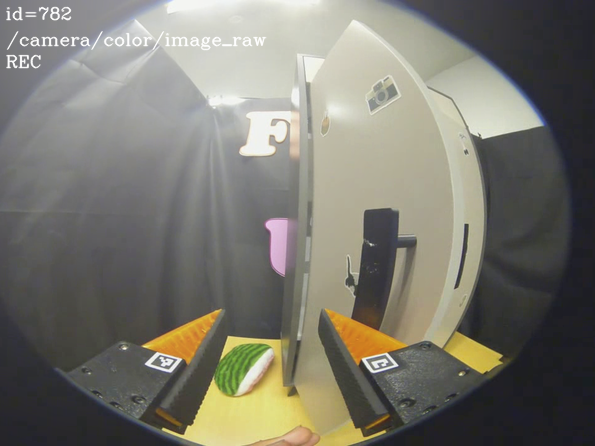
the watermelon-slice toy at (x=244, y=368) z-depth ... 388 millimeters
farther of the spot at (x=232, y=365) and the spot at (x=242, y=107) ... the spot at (x=242, y=107)
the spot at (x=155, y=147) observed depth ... 468 millimeters
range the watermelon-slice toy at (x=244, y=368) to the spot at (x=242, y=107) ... 1276 millimeters
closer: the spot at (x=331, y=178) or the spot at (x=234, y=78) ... the spot at (x=331, y=178)
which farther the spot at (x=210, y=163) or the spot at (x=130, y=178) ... the spot at (x=210, y=163)
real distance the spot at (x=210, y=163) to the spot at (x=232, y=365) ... 951 millimeters
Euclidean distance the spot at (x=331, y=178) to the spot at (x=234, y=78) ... 1039 millimeters
